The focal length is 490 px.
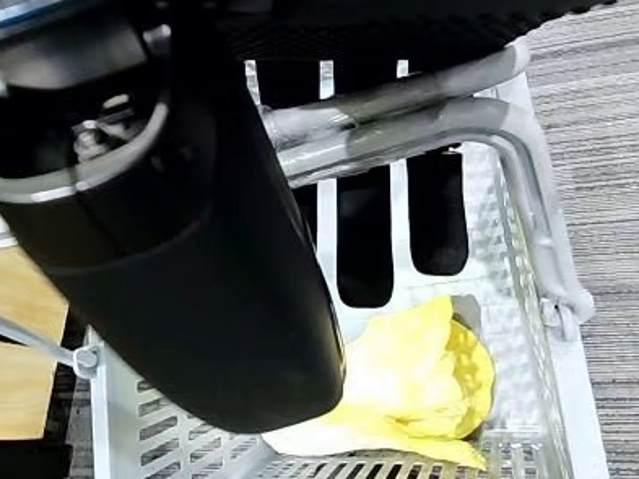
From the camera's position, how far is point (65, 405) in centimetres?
68.7

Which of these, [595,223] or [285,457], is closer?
[285,457]

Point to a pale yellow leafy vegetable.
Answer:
[420, 380]

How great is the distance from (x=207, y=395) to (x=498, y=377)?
0.366 meters

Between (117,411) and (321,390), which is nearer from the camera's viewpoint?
(321,390)

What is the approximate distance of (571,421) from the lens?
0.187 metres

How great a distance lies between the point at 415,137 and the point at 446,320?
0.301m

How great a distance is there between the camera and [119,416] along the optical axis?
310 millimetres

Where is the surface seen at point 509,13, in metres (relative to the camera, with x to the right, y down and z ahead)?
(0.024, -0.028, 0.059)

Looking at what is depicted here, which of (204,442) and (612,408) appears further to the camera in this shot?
(612,408)

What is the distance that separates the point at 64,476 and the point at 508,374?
0.591 meters

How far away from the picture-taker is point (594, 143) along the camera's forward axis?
640 millimetres

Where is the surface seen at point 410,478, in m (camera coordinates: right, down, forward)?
(0.062, 0.163, 0.348)

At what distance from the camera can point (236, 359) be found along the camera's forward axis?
7.8 cm

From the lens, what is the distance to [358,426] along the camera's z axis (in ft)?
1.279

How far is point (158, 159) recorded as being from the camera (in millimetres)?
53

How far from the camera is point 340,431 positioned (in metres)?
0.393

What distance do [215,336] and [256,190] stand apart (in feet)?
0.076
